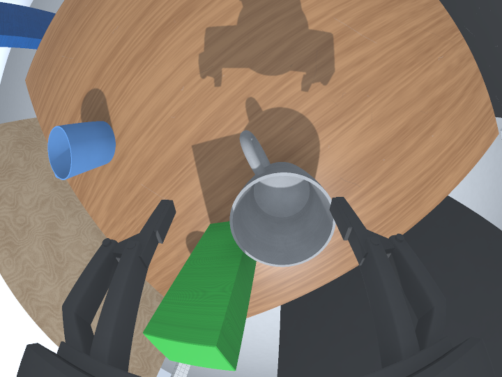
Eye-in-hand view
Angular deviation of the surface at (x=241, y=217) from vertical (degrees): 5
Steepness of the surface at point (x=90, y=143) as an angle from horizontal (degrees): 90
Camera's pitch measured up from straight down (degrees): 20
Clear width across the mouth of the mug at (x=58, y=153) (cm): 7.2
